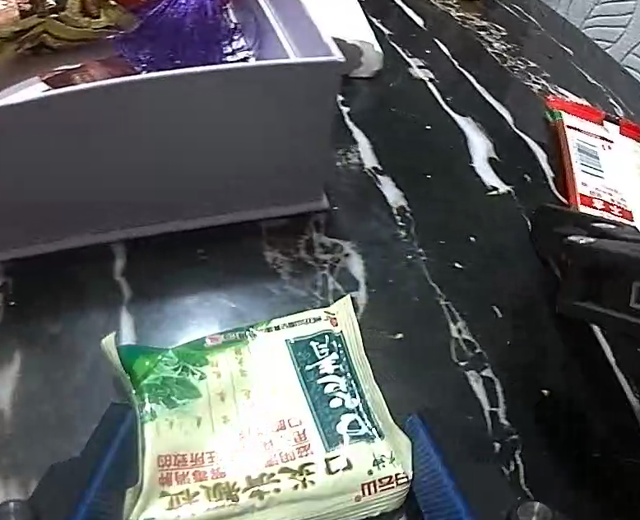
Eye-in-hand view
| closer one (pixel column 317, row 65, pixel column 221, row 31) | pixel column 317, row 65 |
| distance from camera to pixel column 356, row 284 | 15.8 cm |
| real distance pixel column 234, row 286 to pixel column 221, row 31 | 11.6 cm |
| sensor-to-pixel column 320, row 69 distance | 13.2 cm |
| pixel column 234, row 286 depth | 15.2 cm |
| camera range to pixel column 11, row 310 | 13.5 cm |
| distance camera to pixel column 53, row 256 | 14.9 cm |
